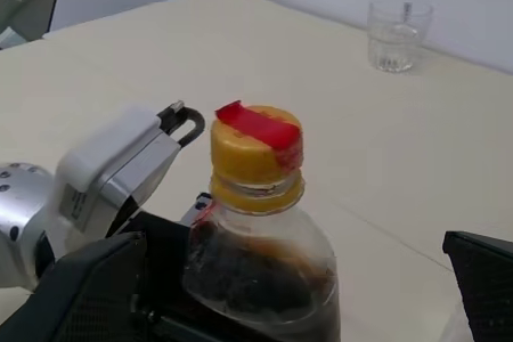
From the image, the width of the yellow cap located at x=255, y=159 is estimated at 3 cm.
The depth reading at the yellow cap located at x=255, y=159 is 13 cm.
